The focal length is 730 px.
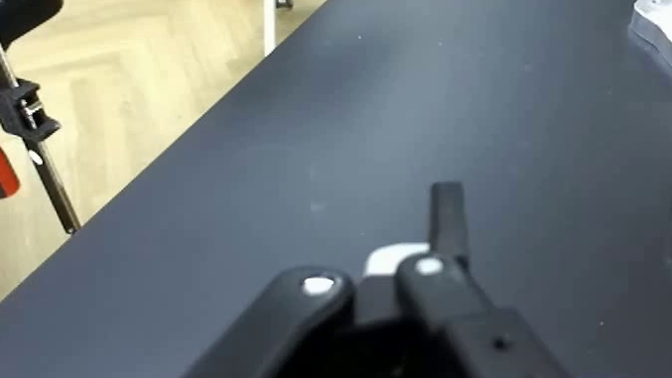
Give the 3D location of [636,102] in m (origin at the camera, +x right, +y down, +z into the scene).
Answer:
(0.217, -0.062, 0.500)

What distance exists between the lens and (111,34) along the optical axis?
2.036m

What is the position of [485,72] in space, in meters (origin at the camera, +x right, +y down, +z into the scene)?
(0.114, -0.088, 0.540)

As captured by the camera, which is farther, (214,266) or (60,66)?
(60,66)

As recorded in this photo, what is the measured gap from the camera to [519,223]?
16.82 inches

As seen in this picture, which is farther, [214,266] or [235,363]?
[214,266]

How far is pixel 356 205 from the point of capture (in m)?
0.451

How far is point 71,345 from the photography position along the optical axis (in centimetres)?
40.0

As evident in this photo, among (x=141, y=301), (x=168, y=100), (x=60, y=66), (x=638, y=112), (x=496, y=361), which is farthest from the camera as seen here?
(x=60, y=66)

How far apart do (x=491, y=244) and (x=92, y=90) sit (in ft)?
5.284

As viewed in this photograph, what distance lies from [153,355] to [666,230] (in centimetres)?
29.2

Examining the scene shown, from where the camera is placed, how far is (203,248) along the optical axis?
438 mm

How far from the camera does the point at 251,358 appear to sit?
4.05 inches

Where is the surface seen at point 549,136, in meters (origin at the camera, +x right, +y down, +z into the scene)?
(0.145, -0.036, 0.481)

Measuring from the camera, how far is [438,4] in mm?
619

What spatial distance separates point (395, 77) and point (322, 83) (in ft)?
0.180

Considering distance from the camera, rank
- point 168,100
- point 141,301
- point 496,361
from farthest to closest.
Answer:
1. point 168,100
2. point 141,301
3. point 496,361

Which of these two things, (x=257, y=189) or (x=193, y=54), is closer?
(x=257, y=189)

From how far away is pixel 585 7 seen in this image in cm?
59.8

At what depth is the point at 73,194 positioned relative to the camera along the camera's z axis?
5.223 feet

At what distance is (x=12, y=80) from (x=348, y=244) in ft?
0.985

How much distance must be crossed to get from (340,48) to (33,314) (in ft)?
0.949

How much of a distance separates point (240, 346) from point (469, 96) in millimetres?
439
